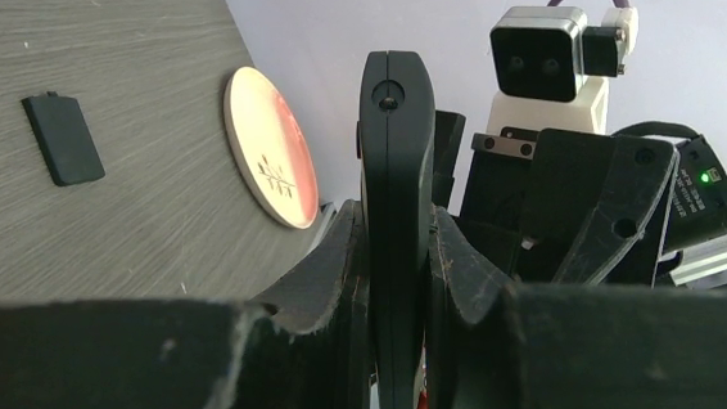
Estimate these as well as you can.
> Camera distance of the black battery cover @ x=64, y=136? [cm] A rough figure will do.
31 centimetres.
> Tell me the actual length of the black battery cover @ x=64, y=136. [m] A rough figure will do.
0.06 metres.
